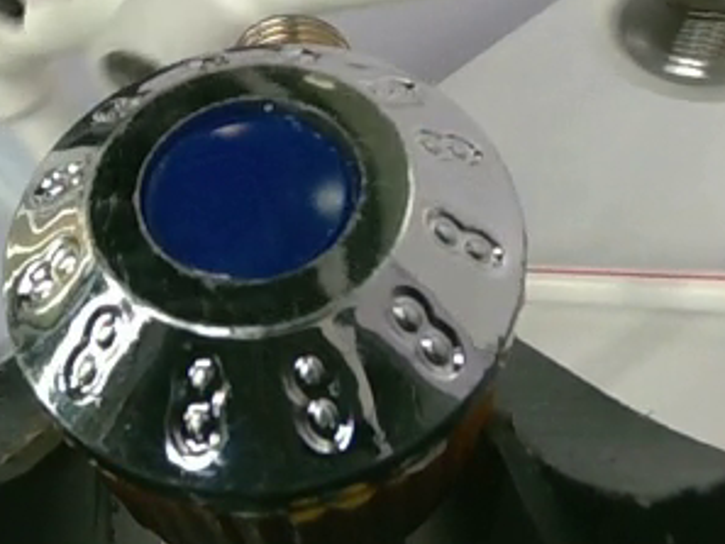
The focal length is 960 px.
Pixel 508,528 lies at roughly 2.7 in from the camera.
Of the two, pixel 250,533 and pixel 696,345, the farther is pixel 696,345.
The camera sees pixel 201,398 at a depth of 3.1 in.
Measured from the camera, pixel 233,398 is 3.1 in away.
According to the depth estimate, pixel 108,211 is 3.4 in from the camera.
